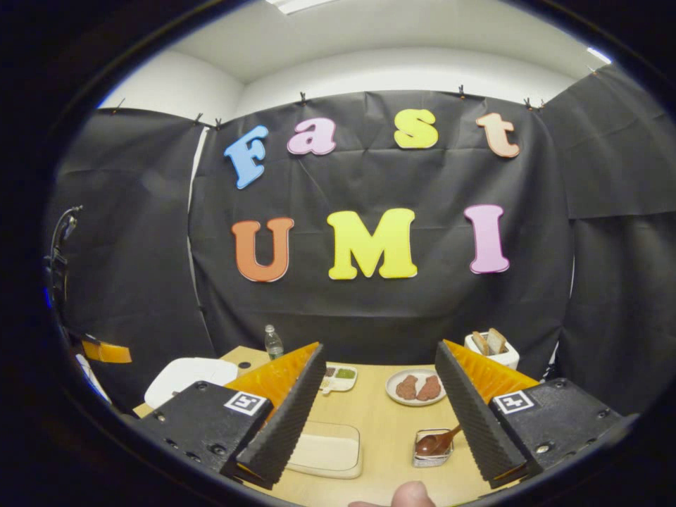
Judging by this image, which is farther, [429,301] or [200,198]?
[200,198]

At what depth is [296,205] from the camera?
3.196 ft

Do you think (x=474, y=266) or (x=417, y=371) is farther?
(x=474, y=266)

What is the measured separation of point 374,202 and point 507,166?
66.2cm

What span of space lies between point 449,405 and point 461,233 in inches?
28.66

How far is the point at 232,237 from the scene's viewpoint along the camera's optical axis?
1.029 m

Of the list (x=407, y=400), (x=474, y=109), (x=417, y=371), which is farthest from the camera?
(x=474, y=109)

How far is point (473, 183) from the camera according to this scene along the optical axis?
802mm

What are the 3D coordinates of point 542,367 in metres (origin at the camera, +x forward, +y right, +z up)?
(0.636, 0.995, -0.667)

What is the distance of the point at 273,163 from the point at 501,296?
1.235m

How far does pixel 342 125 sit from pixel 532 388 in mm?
1185

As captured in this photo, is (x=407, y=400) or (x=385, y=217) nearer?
(x=407, y=400)

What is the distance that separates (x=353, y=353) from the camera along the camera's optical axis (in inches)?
35.54

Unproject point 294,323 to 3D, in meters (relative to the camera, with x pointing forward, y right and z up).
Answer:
(0.969, -0.204, -0.354)

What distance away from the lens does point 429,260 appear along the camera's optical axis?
85.0 centimetres

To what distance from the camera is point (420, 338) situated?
833 mm

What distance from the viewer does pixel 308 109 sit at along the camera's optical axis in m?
0.971

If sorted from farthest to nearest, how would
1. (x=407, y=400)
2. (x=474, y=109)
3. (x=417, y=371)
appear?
1. (x=474, y=109)
2. (x=417, y=371)
3. (x=407, y=400)

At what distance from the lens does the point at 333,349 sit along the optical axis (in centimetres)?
92.4

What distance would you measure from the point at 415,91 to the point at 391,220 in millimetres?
866

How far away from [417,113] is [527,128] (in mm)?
601

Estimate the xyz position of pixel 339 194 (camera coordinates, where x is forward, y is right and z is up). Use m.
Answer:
(0.953, 0.002, 0.288)

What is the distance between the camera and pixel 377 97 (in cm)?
91.0
